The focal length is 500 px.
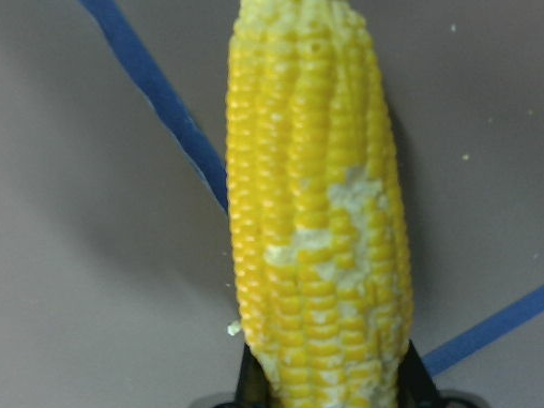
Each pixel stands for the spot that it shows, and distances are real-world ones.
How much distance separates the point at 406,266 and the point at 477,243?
0.072 m

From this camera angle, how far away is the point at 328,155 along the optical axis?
113 mm

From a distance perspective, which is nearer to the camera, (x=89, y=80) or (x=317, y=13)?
(x=317, y=13)

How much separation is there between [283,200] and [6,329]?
14.1 cm

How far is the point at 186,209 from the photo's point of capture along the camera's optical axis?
184 millimetres

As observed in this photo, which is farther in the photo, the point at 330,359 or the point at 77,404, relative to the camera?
the point at 77,404

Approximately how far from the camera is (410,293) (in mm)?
130

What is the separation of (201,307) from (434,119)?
112 mm

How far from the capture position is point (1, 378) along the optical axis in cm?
20.0

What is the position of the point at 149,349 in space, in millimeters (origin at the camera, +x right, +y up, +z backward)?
(-48, -57, -197)

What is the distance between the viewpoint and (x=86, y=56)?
0.173 metres

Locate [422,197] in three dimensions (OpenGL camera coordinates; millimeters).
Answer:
(56, 2, -183)

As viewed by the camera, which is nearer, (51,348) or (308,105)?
(308,105)

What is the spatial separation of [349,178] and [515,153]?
97mm

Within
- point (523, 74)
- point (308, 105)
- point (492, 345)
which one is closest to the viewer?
point (308, 105)

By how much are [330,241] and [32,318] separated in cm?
13.7

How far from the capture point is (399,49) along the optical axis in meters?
0.171

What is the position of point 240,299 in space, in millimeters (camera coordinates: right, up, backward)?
(-8, -25, -131)

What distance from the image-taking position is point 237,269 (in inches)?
5.05

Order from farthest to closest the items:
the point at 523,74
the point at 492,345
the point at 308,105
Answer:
the point at 492,345 > the point at 523,74 > the point at 308,105

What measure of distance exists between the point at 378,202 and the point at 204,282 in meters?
0.094

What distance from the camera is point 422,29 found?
6.67 inches

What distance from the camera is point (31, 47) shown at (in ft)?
0.565
